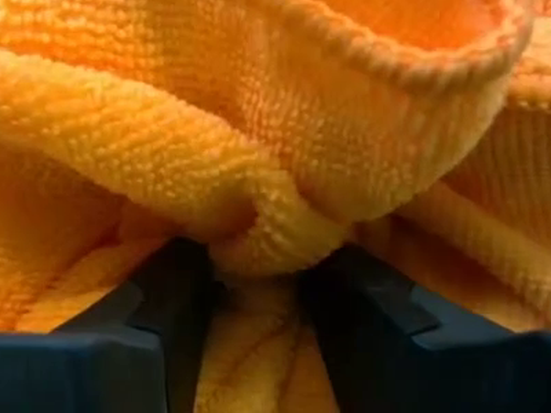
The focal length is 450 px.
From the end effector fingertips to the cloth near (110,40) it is 61 millimeters.
